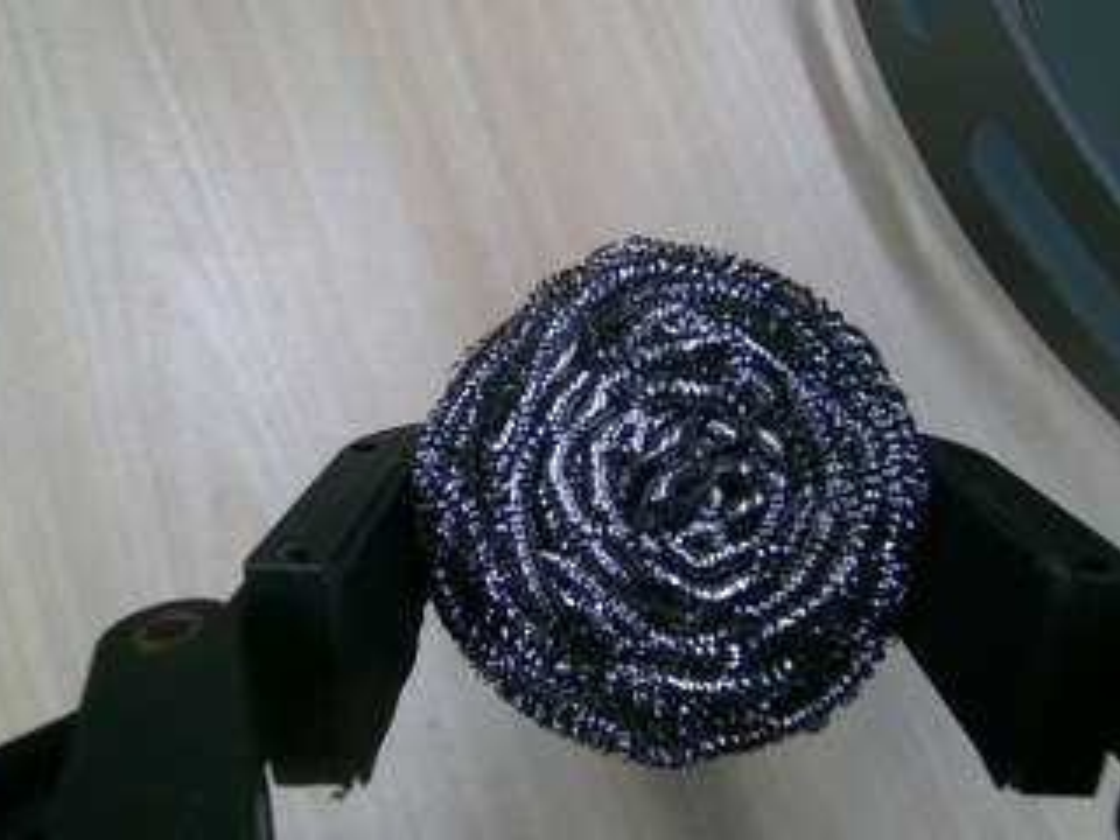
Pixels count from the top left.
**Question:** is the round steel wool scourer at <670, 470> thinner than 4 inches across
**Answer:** yes

